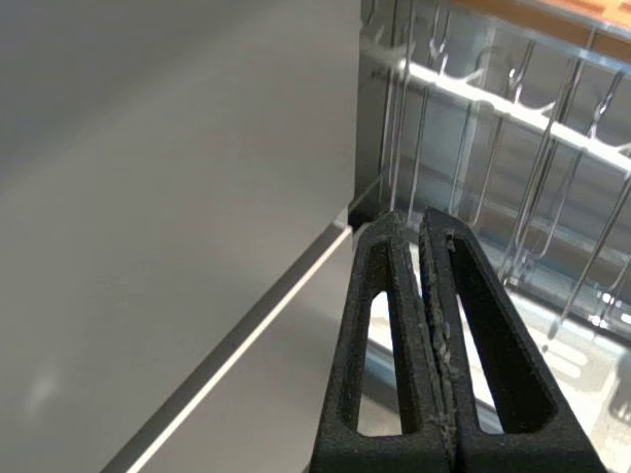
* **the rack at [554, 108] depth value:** 54 centimeters
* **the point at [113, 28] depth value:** 26 centimeters
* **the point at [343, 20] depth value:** 41 centimeters
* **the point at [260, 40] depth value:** 34 centimeters
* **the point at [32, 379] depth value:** 31 centimeters
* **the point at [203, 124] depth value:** 33 centimeters
